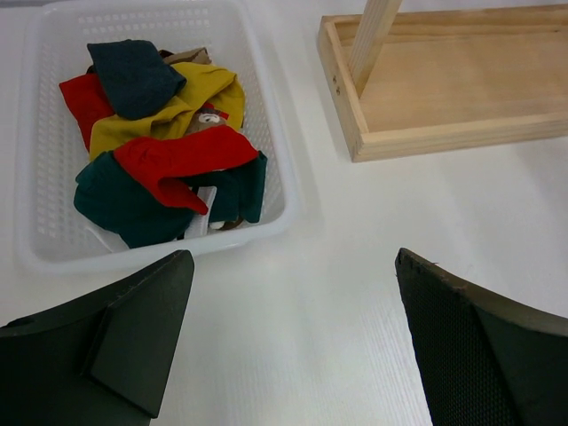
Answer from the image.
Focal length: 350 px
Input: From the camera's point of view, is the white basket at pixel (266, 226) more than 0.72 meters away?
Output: No
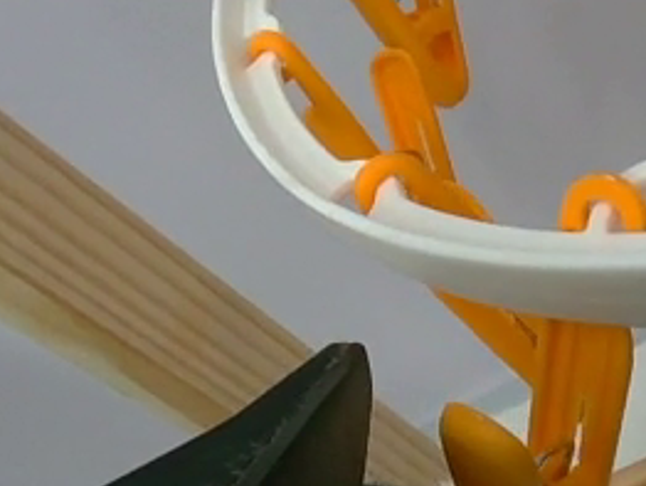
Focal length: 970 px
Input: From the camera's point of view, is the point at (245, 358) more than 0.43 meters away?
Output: No
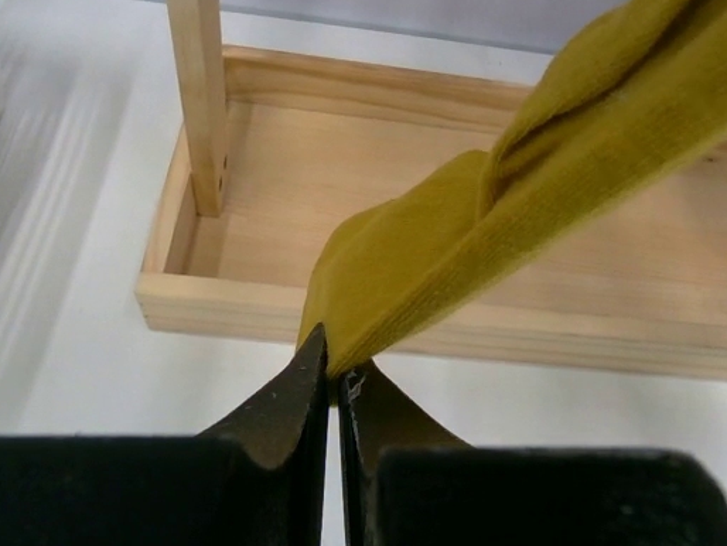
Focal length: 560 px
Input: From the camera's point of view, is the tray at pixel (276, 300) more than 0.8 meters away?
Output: No
